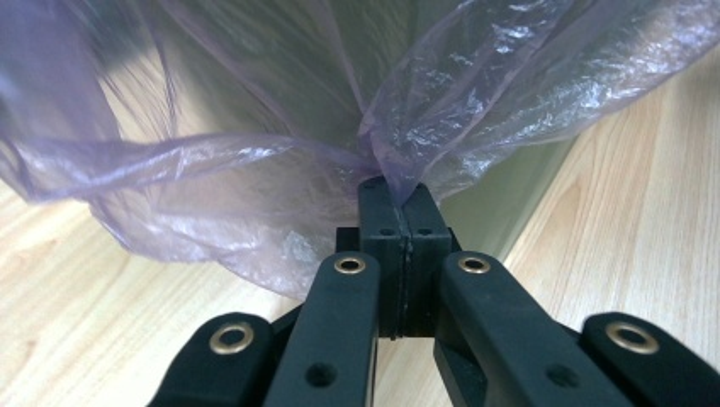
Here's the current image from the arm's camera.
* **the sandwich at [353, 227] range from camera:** No sandwich visible
